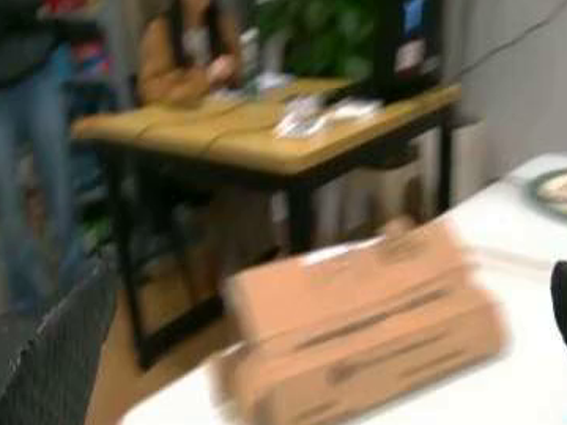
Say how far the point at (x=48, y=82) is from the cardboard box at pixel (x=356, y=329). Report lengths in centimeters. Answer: Approximately 216.3 cm.
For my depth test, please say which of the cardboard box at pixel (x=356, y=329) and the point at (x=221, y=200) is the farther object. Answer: The point at (x=221, y=200).
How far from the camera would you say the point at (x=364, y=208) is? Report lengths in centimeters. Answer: Approximately 241.1 cm.
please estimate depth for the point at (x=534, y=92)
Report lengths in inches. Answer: Approximately 97.6 in.
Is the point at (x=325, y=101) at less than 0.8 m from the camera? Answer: No.
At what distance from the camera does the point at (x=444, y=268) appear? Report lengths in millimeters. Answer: Approximately 444 mm.
